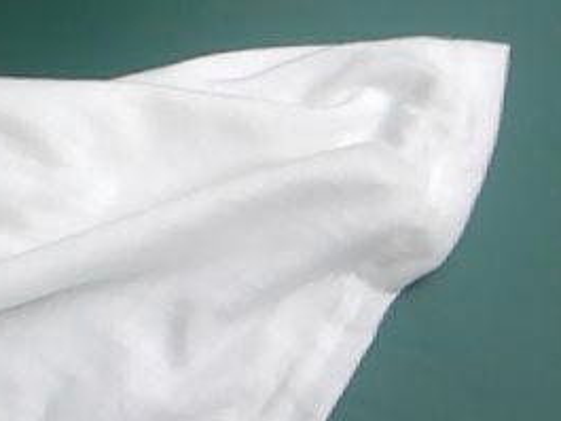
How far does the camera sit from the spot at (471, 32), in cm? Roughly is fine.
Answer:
40 cm
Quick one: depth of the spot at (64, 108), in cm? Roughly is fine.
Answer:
37 cm
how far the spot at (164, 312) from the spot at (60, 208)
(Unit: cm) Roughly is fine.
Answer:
5 cm
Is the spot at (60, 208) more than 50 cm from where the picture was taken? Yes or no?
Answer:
no
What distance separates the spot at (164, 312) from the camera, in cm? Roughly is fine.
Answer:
35 cm
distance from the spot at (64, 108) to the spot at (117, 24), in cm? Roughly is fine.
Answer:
4 cm
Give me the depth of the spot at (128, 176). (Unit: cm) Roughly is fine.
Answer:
37 cm
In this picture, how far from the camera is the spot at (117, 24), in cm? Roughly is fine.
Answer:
39 cm
